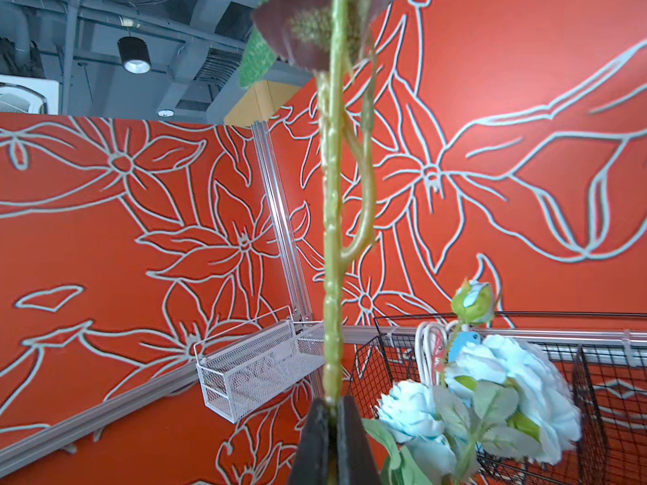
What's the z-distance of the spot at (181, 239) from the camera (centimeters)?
around 69.6 cm
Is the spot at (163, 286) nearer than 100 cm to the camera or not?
yes
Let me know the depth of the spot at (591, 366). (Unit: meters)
around 0.407 m
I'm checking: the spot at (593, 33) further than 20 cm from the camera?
yes
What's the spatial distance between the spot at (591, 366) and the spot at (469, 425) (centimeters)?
around 34.2 cm
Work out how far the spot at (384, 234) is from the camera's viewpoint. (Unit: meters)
around 0.619 m
